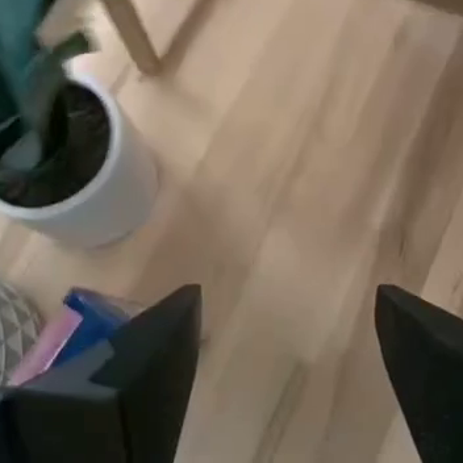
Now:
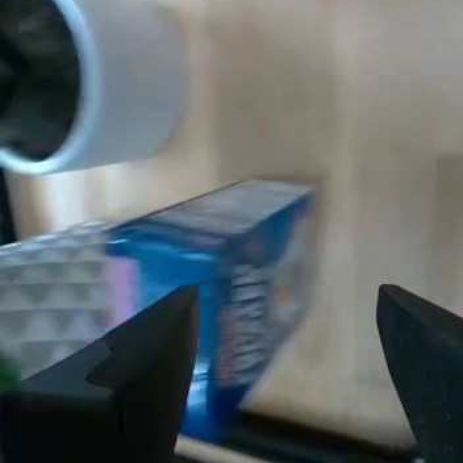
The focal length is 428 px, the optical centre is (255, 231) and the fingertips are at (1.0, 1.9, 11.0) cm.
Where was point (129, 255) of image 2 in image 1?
[77, 309]
